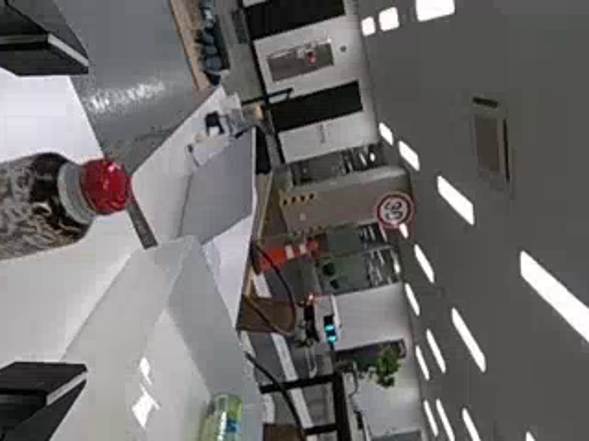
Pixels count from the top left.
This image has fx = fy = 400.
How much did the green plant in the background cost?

The photo doesn't show the plant's price, so I can't tell.

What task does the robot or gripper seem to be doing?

Picking up a bottle, perhaps to put in a bin

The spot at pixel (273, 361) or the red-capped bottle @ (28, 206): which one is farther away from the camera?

spot at pixel (273, 361)

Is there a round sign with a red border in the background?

Yes, there is.

